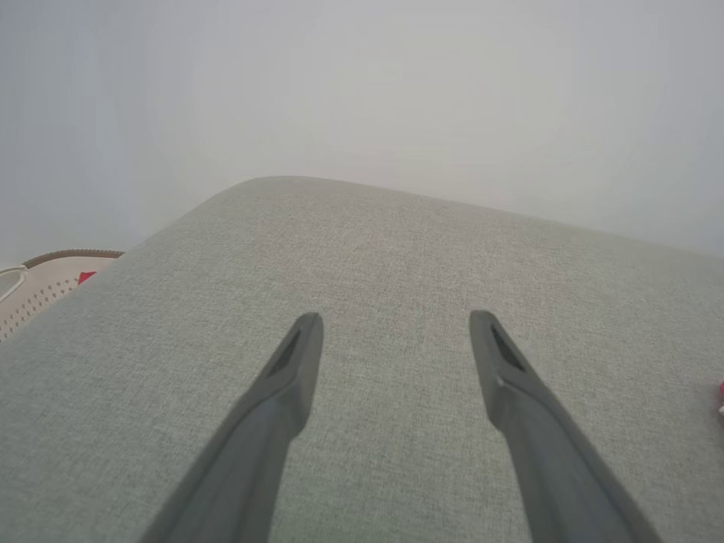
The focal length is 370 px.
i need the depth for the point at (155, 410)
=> About 21.0 cm from the camera.
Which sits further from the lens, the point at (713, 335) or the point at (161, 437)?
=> That would be the point at (713, 335).
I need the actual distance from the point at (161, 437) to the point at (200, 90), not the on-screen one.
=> Best guess: 51.0 cm.
